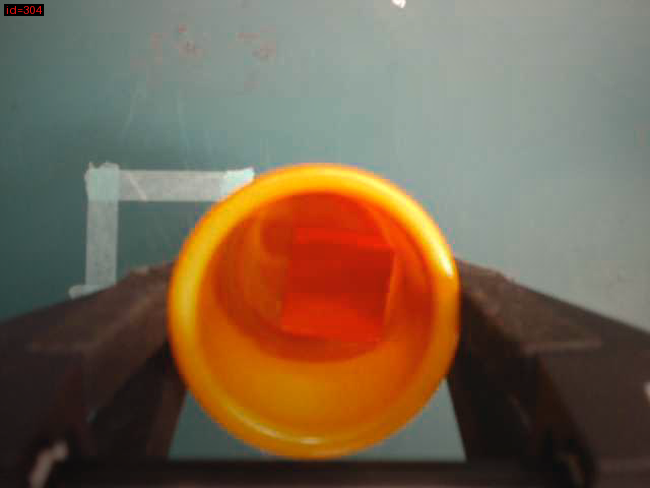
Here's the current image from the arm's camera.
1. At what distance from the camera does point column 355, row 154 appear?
From the lens, point column 355, row 154 is about 25.4cm away.
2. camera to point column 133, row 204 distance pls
Point column 133, row 204 lies at roughly 25.4cm from the camera.
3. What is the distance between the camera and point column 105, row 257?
Point column 105, row 257 lies at roughly 25.4cm from the camera.
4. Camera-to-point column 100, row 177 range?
The range from the camera to point column 100, row 177 is 25.3cm.
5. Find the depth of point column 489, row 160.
The range from the camera to point column 489, row 160 is 25.4cm.
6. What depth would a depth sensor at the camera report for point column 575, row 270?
Point column 575, row 270 has a depth from the camera of 25.6cm.
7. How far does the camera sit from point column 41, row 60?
Point column 41, row 60 sits 25.2cm from the camera.
